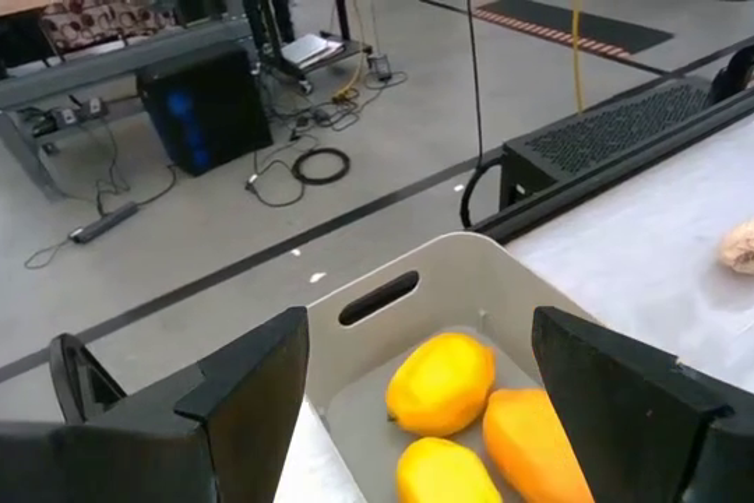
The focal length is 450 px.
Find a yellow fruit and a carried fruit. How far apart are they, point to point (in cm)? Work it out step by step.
Yellow fruit: at (441, 382), depth ≈ 25.1 cm
Carried fruit: at (525, 439), depth ≈ 21.8 cm
Gap across the image ≈ 4.1 cm
Depth gap = 25.1 − 21.8 = 3.3 cm
Total distance = √(gap across the image² + depth gap²) = √(4.1² + 3.3²) = 5.3 cm
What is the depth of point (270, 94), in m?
2.63
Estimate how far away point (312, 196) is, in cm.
201.5
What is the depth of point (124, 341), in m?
1.53
